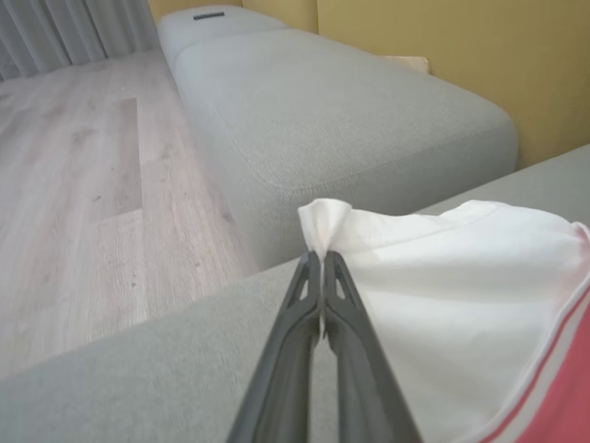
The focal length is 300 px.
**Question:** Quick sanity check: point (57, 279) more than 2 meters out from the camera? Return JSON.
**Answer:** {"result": false}

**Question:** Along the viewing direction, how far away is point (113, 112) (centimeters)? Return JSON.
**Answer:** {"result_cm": 173.5}

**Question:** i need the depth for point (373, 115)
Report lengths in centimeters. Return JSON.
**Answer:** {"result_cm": 54.0}

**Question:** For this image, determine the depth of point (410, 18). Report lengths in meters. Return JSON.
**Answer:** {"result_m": 0.809}

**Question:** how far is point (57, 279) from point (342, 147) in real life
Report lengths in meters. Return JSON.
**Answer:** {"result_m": 0.831}

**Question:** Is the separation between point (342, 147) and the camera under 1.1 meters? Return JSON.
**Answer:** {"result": true}

